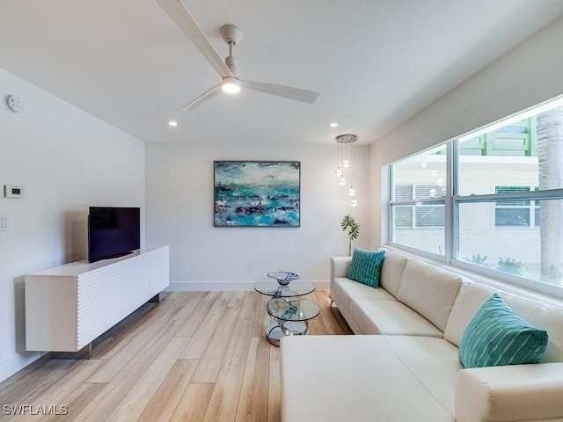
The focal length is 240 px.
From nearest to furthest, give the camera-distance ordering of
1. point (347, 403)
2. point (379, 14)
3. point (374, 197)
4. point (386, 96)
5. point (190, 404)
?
point (347, 403) → point (379, 14) → point (190, 404) → point (386, 96) → point (374, 197)

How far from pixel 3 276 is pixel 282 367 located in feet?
7.78

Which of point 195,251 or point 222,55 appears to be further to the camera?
point 195,251

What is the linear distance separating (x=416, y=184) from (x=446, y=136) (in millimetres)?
916

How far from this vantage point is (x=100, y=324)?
7.61ft

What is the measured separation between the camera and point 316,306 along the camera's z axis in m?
2.61

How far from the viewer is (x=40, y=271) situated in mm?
2225

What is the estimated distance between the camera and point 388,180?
152 inches

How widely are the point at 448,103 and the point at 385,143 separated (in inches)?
52.0

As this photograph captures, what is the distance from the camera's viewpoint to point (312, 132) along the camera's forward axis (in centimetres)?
353

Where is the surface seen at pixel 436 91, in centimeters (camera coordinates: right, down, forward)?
(149, -114, 232)

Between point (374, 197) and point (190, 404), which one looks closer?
point (190, 404)

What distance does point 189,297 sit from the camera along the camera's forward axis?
379 cm

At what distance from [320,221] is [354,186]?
2.82 ft

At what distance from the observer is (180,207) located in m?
4.10

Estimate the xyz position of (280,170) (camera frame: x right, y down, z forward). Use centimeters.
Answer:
(-2, -69, 411)

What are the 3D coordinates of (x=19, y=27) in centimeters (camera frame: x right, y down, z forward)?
(-162, -114, 150)

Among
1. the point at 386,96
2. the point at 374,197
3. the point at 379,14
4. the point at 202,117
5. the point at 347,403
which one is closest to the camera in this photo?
the point at 347,403

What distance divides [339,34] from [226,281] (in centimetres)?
369

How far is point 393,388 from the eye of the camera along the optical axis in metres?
1.26

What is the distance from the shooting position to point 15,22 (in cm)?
146

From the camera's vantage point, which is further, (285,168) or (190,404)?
(285,168)

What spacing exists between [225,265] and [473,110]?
12.3 ft
